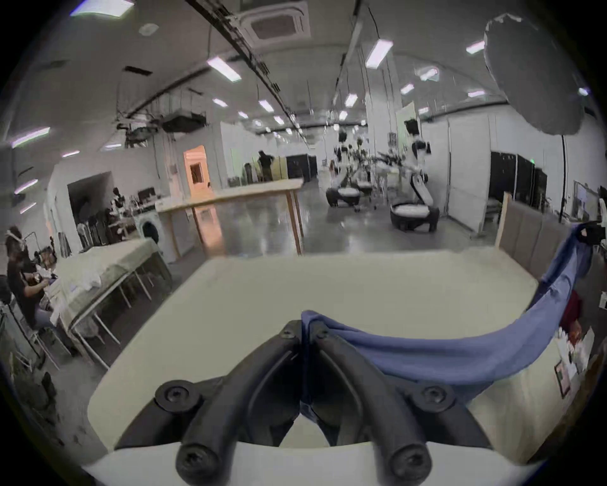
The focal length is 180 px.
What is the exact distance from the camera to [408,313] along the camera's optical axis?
53.4cm

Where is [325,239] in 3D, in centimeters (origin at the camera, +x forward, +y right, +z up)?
(237.0, 28.4, 4.6)

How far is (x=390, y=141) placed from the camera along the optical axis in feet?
14.87

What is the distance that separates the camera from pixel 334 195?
352.9cm

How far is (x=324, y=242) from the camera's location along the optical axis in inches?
90.90

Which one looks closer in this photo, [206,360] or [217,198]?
[206,360]

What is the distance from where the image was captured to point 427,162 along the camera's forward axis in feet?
9.84

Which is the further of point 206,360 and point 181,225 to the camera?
point 181,225

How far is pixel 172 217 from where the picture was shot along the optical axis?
6.343 feet

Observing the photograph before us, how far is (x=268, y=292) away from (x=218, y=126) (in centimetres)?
705.4

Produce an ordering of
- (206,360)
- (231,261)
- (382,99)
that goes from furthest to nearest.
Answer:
(382,99)
(231,261)
(206,360)

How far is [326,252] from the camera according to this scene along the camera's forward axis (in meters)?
2.04

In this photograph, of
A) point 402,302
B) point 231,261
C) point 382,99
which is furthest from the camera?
point 382,99

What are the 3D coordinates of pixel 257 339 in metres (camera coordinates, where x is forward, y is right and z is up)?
(0.509, -0.146, -0.308)

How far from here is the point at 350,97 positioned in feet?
16.51

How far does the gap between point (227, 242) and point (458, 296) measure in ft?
9.09

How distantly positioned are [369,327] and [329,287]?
0.831 ft

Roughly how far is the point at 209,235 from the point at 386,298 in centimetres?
321.3

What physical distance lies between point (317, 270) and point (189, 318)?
2.013ft

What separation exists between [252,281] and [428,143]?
259.3cm

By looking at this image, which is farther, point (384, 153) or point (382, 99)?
point (382, 99)

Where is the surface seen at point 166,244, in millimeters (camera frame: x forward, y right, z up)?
(1898, -1792, -13)

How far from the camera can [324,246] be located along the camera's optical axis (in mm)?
2208
